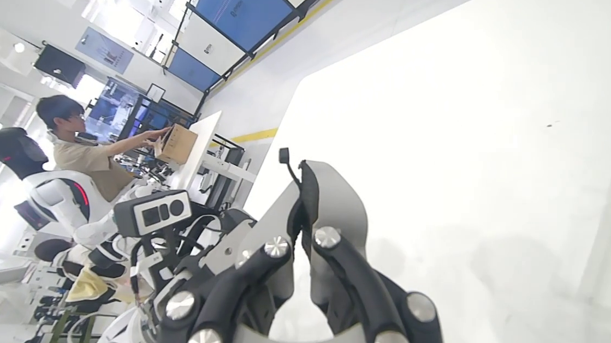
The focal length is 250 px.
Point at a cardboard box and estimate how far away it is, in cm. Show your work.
Location: (173, 148)
Endpoints: (166, 162), (182, 126)
Apparent span = sqrt((182 - 166)^2 + (162 - 126)^2) = 39 px
Physical span: about 26.2 cm
Depth = focal length * physical span / apparent span = 250 * 26.2 / 39 = 167.9 cm
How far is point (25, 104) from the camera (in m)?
3.845
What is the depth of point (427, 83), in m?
0.363
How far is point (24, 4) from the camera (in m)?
3.522
